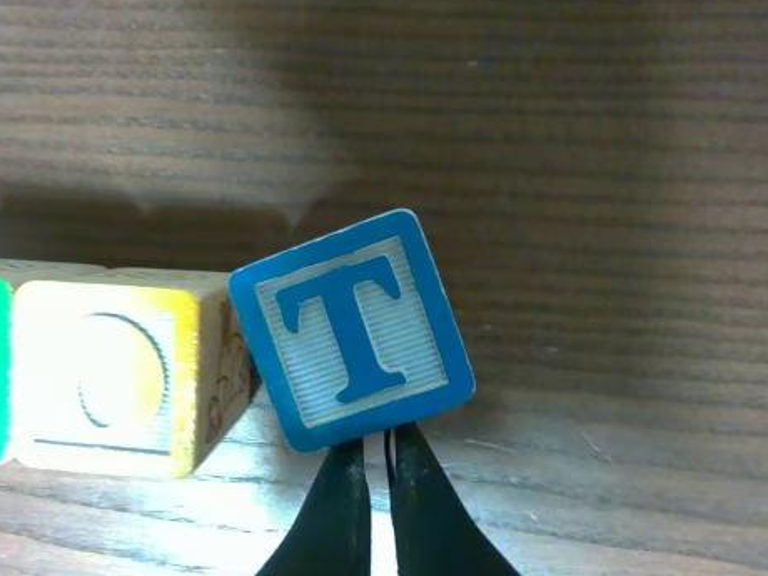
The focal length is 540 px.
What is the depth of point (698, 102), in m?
0.102
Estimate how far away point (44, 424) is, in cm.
8.4
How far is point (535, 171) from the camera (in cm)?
10.5
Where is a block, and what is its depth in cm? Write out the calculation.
Position in the image: (343, 308)
Edges: (257, 368), (447, 300)
Apparent size = sqrt((447 - 257)^2 + (368 - 300)^2) = 202 px
Physical size: about 2.9 cm
Depth = focal length * physical size / apparent size = 540 * 2.9 / 202 = 7.8 cm
